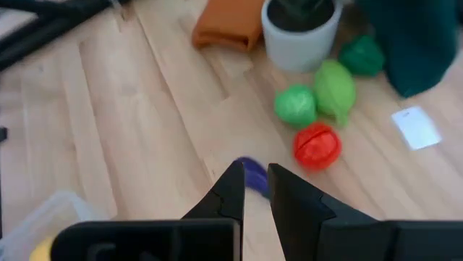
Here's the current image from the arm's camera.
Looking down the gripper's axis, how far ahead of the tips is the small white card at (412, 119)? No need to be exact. 0.18 meters
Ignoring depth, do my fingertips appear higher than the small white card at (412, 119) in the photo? no
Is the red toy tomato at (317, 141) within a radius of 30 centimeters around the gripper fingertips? yes
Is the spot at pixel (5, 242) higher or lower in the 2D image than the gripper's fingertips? lower
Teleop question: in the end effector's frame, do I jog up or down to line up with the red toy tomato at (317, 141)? down
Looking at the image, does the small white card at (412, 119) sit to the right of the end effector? yes
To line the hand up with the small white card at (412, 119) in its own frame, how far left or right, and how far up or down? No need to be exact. right: 0.21 meters, down: 0.03 meters
